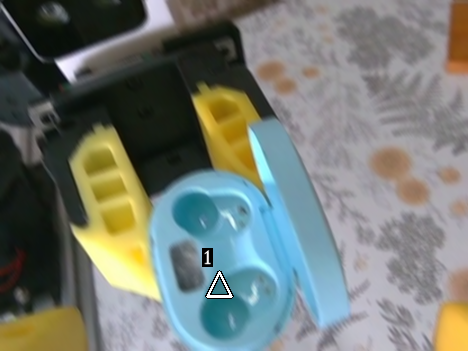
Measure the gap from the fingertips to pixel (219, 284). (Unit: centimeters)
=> 4.0 cm
